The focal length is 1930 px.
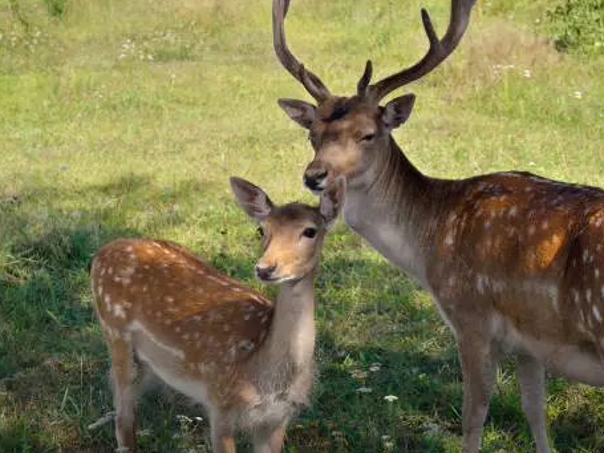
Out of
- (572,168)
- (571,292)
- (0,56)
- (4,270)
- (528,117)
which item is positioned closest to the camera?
(571,292)

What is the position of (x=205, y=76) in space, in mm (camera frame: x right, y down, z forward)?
(-1296, -2007, 25875)

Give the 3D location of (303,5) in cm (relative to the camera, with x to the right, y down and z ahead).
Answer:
(2, -381, 3346)

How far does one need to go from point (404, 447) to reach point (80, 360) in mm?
2326

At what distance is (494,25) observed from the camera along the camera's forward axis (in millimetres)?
28451

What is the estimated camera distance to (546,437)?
864 centimetres

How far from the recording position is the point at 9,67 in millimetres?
26380

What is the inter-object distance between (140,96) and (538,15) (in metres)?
9.71

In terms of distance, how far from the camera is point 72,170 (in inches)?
717

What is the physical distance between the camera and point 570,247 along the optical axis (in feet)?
24.3

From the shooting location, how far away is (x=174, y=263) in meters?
9.13

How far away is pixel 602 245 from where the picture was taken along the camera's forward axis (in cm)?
708

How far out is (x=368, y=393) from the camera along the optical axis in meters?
10.2

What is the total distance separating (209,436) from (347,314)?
9.13ft

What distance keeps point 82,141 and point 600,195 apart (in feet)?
43.6

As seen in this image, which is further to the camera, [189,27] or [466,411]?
[189,27]

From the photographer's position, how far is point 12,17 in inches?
1223

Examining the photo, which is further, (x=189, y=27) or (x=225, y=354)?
(x=189, y=27)

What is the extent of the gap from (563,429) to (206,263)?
1943 mm

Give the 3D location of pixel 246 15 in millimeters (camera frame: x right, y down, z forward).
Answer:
(-927, -3508, 32149)

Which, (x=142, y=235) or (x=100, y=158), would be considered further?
(x=100, y=158)

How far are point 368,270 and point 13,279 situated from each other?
2.43 m

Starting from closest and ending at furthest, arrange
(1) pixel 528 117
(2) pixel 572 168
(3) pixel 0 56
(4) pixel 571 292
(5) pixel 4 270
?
1. (4) pixel 571 292
2. (5) pixel 4 270
3. (2) pixel 572 168
4. (1) pixel 528 117
5. (3) pixel 0 56
